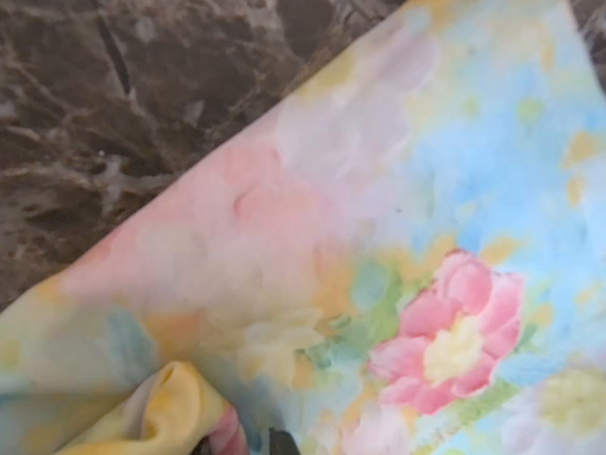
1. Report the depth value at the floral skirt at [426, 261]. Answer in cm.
10.1 cm or so.
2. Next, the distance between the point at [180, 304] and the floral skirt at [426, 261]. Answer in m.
Around 0.063 m, point to point.
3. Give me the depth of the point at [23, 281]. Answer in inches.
It's roughly 3.0 in from the lens.
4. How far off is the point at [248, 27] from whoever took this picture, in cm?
Roughly 9.3 cm from the viewpoint.
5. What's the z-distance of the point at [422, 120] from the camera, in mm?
That's 99 mm.
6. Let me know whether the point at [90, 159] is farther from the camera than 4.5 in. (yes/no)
no
